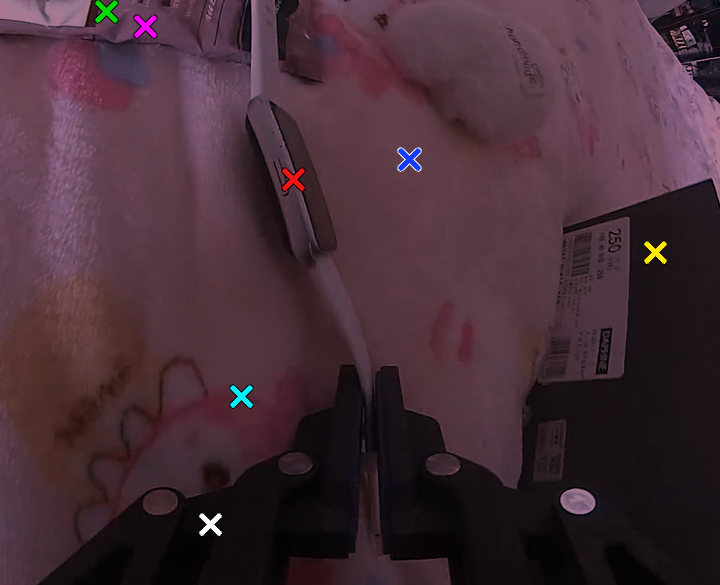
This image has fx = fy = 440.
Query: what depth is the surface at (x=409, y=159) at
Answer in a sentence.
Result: From where the picture was taken, the surface at (x=409, y=159) is about 14.5cm away.
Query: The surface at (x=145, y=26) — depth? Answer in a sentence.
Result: The surface at (x=145, y=26) lies at roughly 8.9cm from the camera.
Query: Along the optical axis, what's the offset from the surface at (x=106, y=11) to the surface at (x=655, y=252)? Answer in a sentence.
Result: The surface at (x=655, y=252) is more remote from the camera than the surface at (x=106, y=11) by 10.7cm.
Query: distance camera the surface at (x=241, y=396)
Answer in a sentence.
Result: Looking through the camera, the surface at (x=241, y=396) is about 9.8cm away.
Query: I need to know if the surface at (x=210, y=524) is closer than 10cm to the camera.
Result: yes
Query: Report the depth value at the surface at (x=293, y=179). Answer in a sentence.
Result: The z-distance from the camera to the surface at (x=293, y=179) is 10.6cm.
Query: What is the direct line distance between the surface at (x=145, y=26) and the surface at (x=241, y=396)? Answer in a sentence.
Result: The distance from the surface at (x=145, y=26) to the surface at (x=241, y=396) is 9.9cm.
